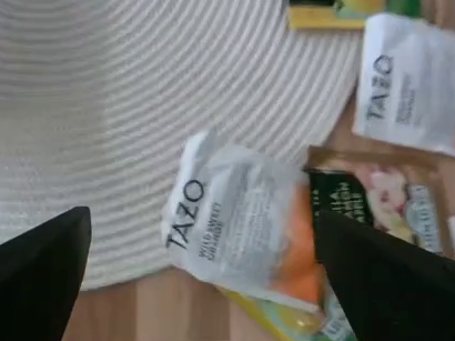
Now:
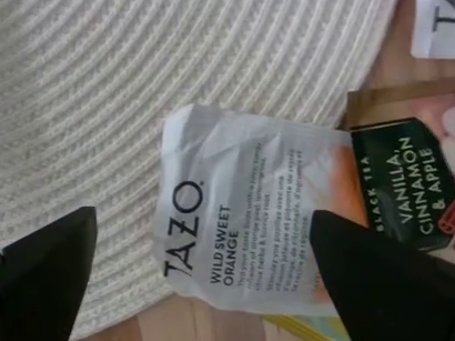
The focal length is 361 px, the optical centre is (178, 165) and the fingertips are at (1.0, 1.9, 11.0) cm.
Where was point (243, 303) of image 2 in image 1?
[219, 277]
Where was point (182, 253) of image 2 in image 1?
[182, 229]
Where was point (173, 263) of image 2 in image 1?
[174, 237]
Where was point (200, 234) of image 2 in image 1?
[197, 219]
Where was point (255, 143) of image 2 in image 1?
[244, 167]
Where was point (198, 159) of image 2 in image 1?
[204, 168]
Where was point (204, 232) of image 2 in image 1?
[200, 218]
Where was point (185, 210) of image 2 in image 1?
[191, 199]
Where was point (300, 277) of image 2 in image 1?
[261, 263]
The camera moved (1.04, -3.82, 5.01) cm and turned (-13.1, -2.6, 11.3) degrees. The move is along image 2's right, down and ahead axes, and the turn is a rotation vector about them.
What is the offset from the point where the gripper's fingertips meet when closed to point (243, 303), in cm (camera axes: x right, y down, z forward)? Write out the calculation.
Match in image 1: (219, 277)
Lens distortion: small
Without the rotation = (219, 277) rotated by (13.1, 2.6, -11.3) degrees = (246, 181)
Shift in y = 181 - 303 = -122 px
Pixels from centre = 181 - 165 = 16 px
Depth = (focal length * move down - pixels from centre * move ahead) / shift = (361 * (-3.82) - 16 * 5.01) / (-122) = (-1379.02 - 80.16) / (-122) = -1459.18 / (-122) = 12.0 cm
Right of the camera = (x - centre x) * depth / focal length = (243 - 178) * 12.0 / 361 = 2.2 cm
Down from the camera = (y - centre y) * depth / focal length = (303 - 165) * 12.0 / 361 = 4.6 cm
From the fingertips = (right, down, depth) - fingertips = (2.2, 4.6, 12.0) - (1.0, 1.9, 11.0) = (1.2, 2.7, 1.0) cm
Between the fingers? no
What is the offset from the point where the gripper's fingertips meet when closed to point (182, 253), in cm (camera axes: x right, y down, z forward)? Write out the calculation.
Match in image 1: (182, 229)
Lens distortion: small
Without the rotation = (182, 229) rotated by (13.1, 2.6, -11.3) degrees = (202, 143)
Shift in y = 143 - 253 = -110 px
Pixels from centre = 143 - 165 = -22 px
Depth = (focal length * move down - pixels from centre * move ahead) / shift = (361 * (-3.82) - (-22) * 5.01) / (-110) = (-1379.02 - (-110.22)) / (-110) = -1268.8 / (-110) = 11.5 cm
Right of the camera = (x - centre x) * depth / focal length = (182 - 178) * 11.5 / 361 = 0.1 cm
Down from the camera = (y - centre y) * depth / focal length = (253 - 165) * 11.5 / 361 = 2.8 cm
From the fingertips = (right, down, depth) - fingertips = (0.1, 2.8, 11.5) - (1.0, 1.9, 11.0) = (-0.9, 0.9, 0.5) cm
Between the fingers? maybe
